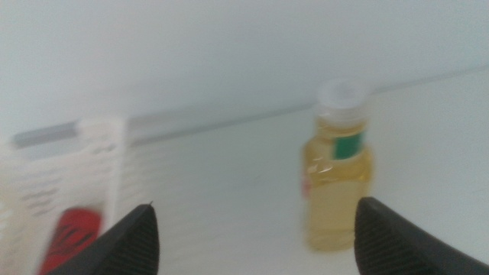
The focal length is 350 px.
<question>Rotate the picture 90 degrees anticlockwise: which edge, bottom or top, is the yellow bottle at (335, 172) now closer to?
A) top B) bottom</question>
<answer>A</answer>
<question>Suppose a caption reads 'the yellow bottle at (335, 172) appears on the right side of the red can at (72, 238)'. Is the caption correct?
A) yes B) no</question>
<answer>A</answer>
